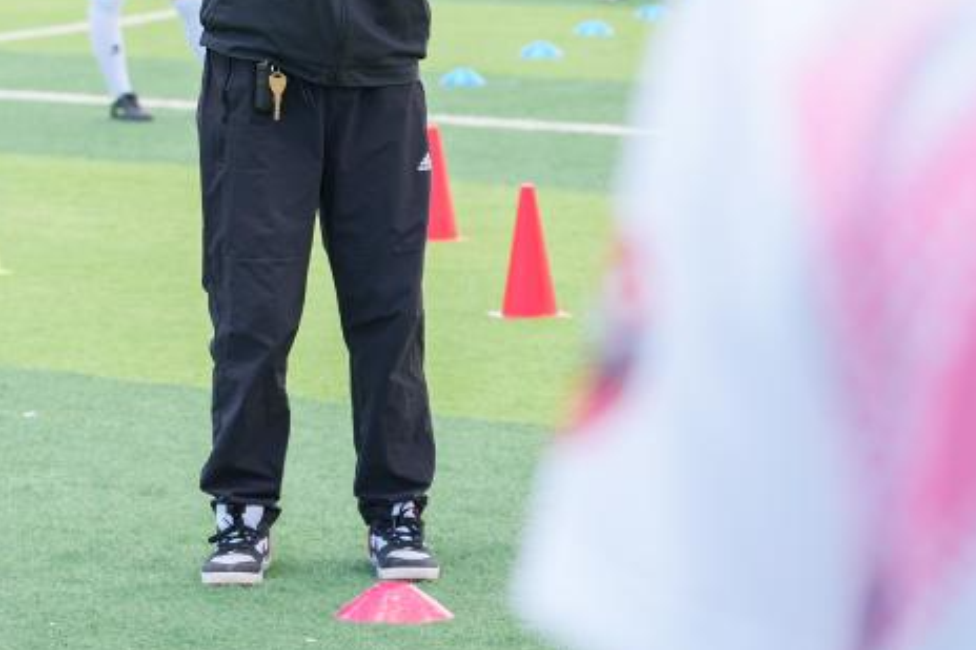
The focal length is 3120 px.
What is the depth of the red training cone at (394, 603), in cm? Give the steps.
Opposite edges: (335, 616), (453, 616)
Real size ≈ 25.4 cm
Apparent size = 453 - 335 = 118 px
Distance from the camera = focal length * real size / apparent size = 3120 * 25.4 / 118 = 671.6 cm
